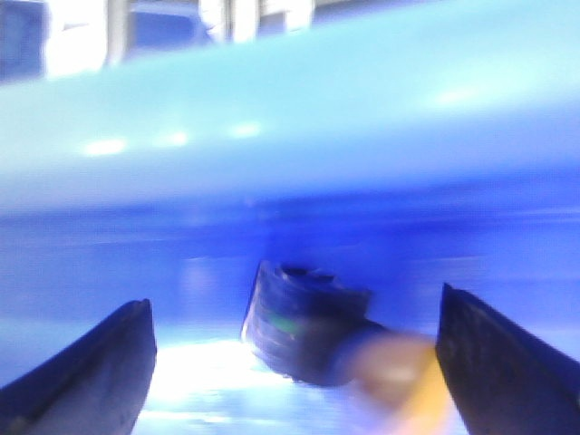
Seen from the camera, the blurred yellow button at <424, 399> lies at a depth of 151 mm.
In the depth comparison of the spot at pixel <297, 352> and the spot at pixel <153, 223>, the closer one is the spot at pixel <297, 352>.
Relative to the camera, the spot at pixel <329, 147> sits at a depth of 201 mm.
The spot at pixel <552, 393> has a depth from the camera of 70 mm.
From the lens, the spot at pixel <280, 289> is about 174 mm away.
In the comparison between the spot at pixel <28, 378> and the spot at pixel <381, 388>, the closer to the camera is the spot at pixel <28, 378>.
